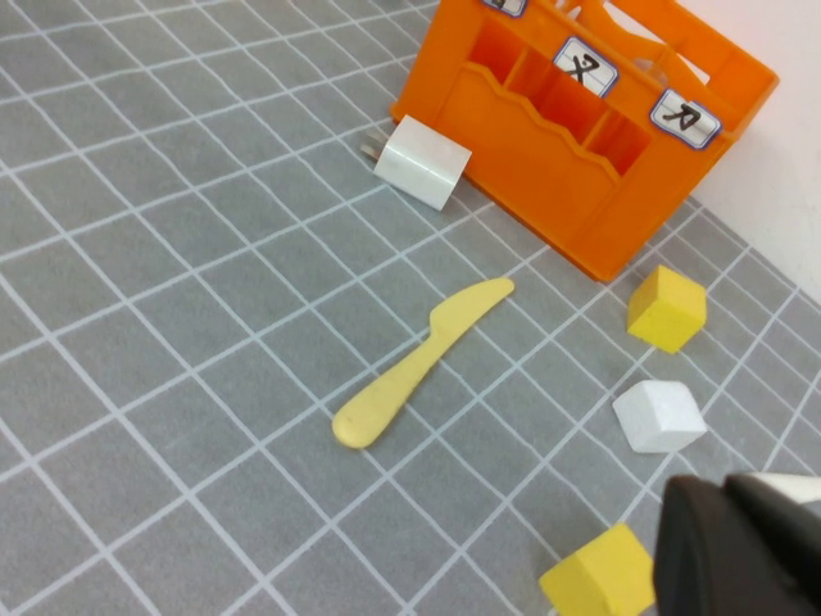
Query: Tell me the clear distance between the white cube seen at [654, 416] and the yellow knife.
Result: 0.085 m
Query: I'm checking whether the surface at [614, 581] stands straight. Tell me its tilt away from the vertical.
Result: 89 degrees
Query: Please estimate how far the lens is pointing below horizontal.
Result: 44 degrees
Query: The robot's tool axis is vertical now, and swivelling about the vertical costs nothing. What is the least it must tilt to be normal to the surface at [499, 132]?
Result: 89 degrees
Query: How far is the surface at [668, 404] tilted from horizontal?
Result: 5 degrees
